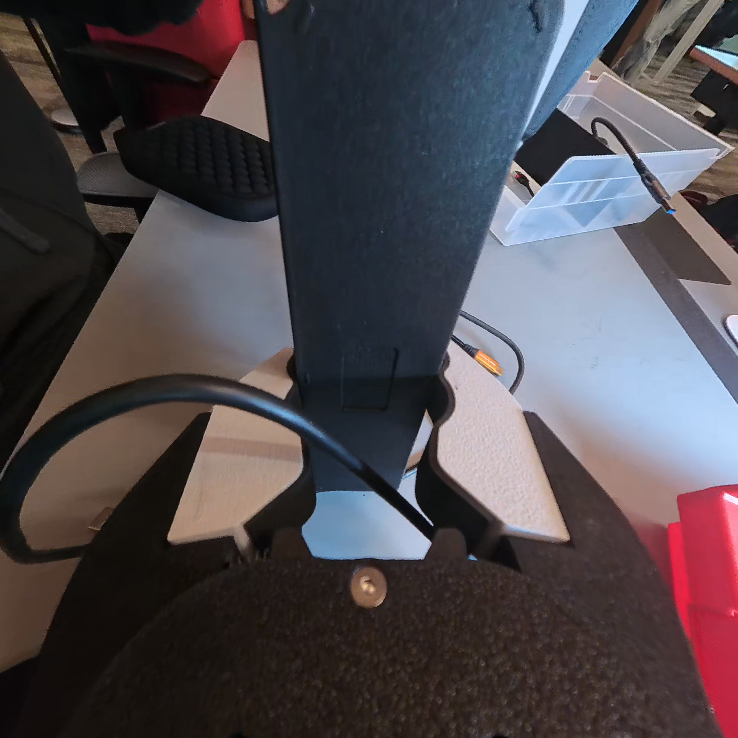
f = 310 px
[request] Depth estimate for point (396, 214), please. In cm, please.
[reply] 6.5 centimeters
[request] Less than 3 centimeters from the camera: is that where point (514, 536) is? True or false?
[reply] false
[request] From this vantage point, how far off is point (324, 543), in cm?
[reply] 17.8 centimeters
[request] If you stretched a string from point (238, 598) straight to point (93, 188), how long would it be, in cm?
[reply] 51.0 centimeters
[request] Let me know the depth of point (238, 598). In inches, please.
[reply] 1.9 inches
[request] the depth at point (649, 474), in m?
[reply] 0.237 meters
